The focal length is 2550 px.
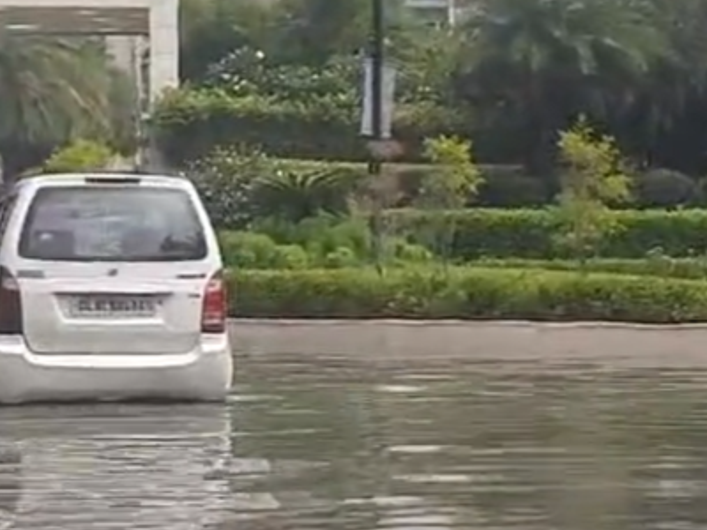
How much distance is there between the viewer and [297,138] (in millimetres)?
41502

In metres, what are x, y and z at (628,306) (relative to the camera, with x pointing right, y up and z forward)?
(2.41, -0.36, 22.52)

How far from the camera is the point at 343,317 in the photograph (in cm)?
2352

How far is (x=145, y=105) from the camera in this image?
1684 inches

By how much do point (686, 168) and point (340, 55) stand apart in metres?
7.40

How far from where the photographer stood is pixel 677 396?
1794cm

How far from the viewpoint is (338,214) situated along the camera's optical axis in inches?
1354

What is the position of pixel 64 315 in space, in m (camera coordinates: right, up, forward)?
(-1.76, -0.31, 15.57)

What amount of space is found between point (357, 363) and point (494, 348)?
1.27 m

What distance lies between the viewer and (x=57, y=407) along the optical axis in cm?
1608

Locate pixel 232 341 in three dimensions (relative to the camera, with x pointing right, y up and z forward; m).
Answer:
(-1.14, -0.72, 23.95)

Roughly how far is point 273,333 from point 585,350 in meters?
3.14

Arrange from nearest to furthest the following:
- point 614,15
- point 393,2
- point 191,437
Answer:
point 191,437, point 614,15, point 393,2

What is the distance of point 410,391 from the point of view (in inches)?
732

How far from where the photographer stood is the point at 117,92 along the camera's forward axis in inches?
2662

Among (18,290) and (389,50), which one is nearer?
(18,290)

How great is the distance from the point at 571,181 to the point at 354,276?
40.1 feet

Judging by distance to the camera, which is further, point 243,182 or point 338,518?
point 243,182

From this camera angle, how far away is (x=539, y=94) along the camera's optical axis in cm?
4132

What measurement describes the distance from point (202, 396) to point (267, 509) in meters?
4.50

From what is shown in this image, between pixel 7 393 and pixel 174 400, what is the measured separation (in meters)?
1.04

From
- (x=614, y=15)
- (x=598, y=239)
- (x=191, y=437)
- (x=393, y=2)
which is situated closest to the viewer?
(x=191, y=437)
